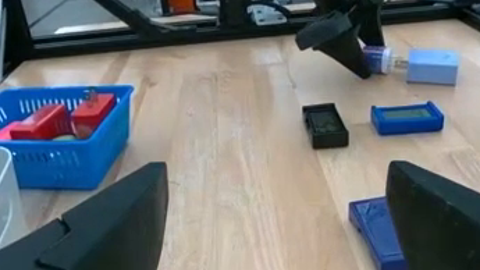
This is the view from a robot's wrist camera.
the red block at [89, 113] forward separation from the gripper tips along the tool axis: 11.1 inches.
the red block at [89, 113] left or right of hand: Left.
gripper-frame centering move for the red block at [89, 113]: Left 5.6 inches and down 3.9 inches.
